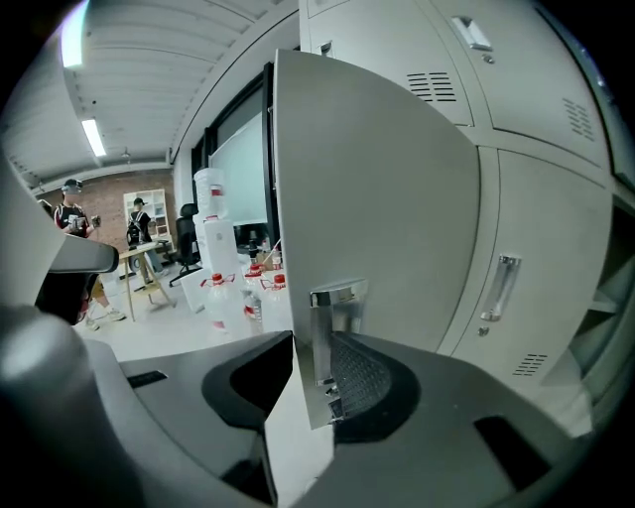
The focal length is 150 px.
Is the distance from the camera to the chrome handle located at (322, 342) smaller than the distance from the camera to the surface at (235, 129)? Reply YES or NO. YES.
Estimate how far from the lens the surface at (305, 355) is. 107 mm.
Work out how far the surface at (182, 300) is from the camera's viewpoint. 1431 mm.
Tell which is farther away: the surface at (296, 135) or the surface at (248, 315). The surface at (248, 315).
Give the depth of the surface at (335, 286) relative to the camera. 102 mm.
